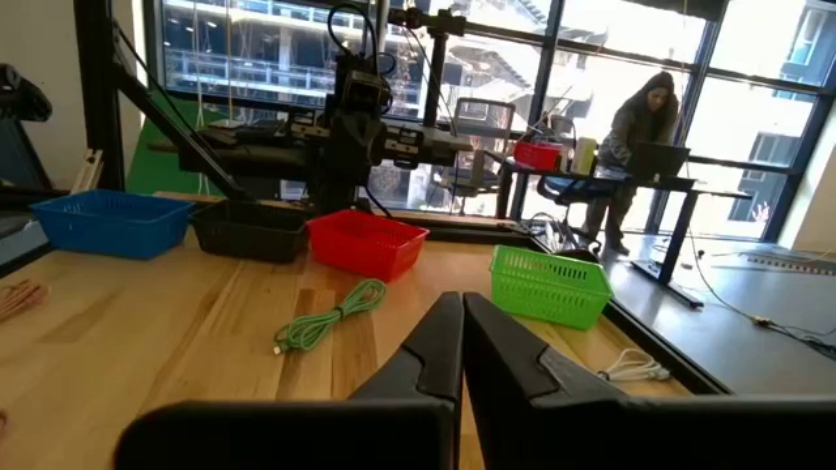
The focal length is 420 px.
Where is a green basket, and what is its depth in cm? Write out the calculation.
Position in the image: (550, 287)
Opposite edges: (491, 275), (607, 300)
Span in the image = sqrt((607 - 491)**2 + (300 - 275)**2) = 119 px
Actual span ~ 14.2 cm
Depth = focal length * actual span / span in the image = 420 * 14.2 / 119 = 50.1 cm
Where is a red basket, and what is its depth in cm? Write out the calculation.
Position in the image: (363, 243)
Opposite edges: (308, 229), (415, 258)
Span in the image = sqrt((415 - 308)**2 + (258 - 229)**2) = 111 px
Actual span ~ 16.0 cm
Depth = focal length * actual span / span in the image = 420 * 16.0 / 111 = 60.5 cm
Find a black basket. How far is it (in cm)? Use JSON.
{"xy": [251, 230], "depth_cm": 58.2}
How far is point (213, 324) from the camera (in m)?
0.436
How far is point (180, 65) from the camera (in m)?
3.103
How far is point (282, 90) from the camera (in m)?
3.260
